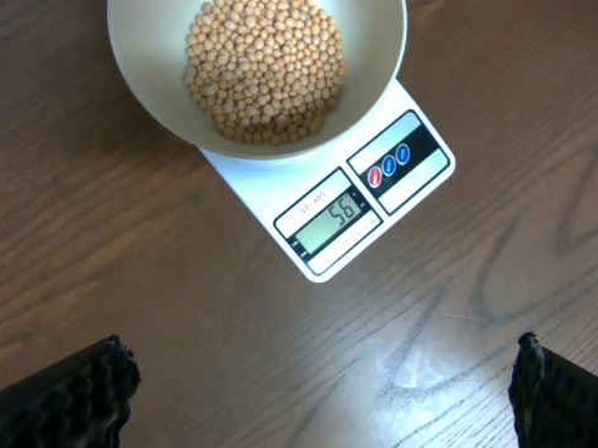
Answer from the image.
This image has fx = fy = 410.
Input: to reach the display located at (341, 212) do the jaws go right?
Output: yes
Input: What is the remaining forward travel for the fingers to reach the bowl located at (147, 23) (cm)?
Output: 20.7cm
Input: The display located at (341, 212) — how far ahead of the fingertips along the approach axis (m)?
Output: 0.213m
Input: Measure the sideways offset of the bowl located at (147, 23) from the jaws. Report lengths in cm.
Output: 11.1cm left
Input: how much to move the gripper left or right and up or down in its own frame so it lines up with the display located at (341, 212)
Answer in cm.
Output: 1.2cm right / 5.6cm down
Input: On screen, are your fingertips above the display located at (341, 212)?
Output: no
